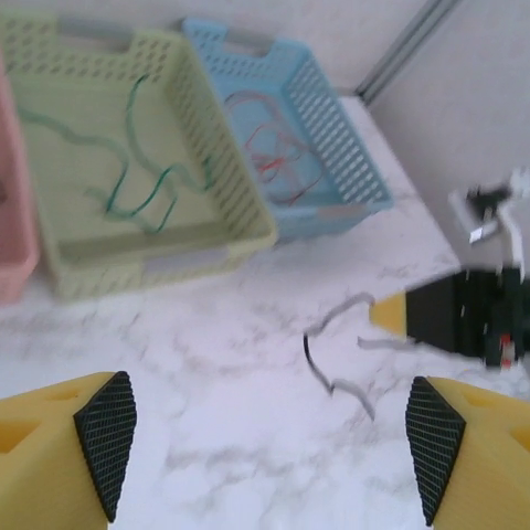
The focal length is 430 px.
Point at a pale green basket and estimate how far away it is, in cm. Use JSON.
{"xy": [74, 71], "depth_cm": 48.1}
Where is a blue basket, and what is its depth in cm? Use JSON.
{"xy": [273, 87], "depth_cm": 67.5}
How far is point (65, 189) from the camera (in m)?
0.434
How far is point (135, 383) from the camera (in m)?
0.381
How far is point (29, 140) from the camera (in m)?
0.439
